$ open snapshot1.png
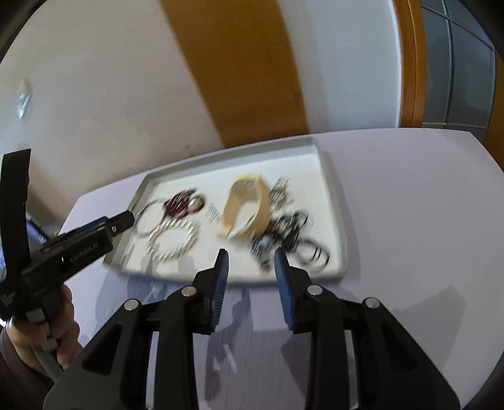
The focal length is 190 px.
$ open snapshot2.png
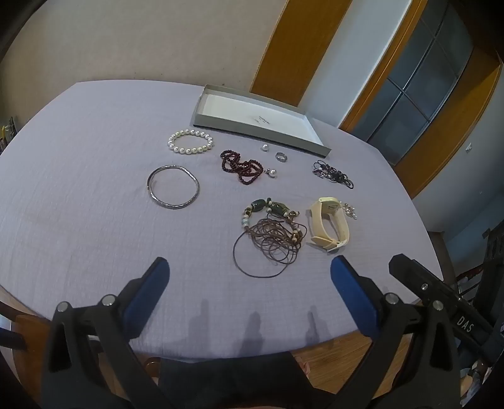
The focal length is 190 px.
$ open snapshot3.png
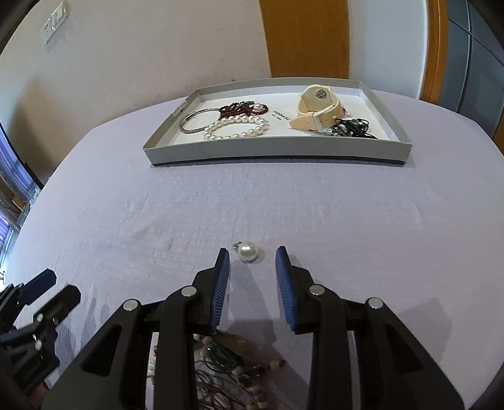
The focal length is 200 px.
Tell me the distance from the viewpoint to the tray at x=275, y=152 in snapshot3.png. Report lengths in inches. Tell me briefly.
Close to 7.3 in.
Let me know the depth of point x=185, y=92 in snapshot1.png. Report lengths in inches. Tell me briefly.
Roughly 11.5 in.
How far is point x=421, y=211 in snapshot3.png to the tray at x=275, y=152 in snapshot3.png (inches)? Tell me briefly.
Around 6.0 in.
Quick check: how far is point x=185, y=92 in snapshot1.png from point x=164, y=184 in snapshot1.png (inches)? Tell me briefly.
It's about 6.8 in.
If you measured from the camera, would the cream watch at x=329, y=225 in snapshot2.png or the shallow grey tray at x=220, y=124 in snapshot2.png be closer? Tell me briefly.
That's the cream watch.
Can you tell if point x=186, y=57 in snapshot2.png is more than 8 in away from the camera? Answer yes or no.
yes
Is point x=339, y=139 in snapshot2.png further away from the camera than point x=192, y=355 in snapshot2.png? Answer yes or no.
yes
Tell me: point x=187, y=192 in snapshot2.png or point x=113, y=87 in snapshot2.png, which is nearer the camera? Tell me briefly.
Going with point x=187, y=192 in snapshot2.png.
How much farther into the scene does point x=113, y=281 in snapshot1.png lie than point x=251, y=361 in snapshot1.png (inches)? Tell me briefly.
3.7 in, approximately.
